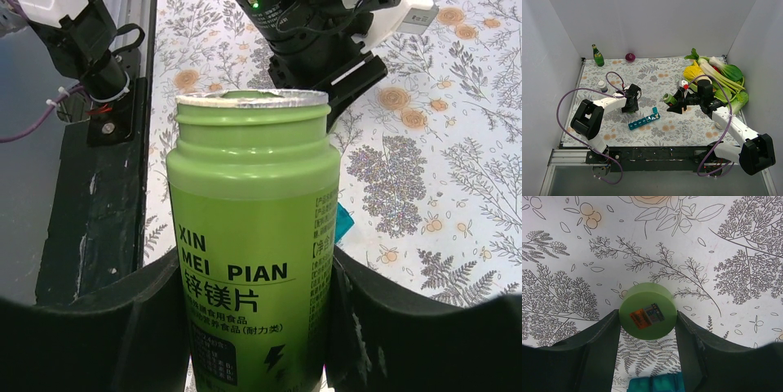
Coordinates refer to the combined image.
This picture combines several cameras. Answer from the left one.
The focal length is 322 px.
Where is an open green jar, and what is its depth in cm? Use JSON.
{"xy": [252, 246], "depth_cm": 7.7}
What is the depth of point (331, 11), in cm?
23.4
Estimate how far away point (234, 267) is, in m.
0.080
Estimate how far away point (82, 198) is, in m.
0.419
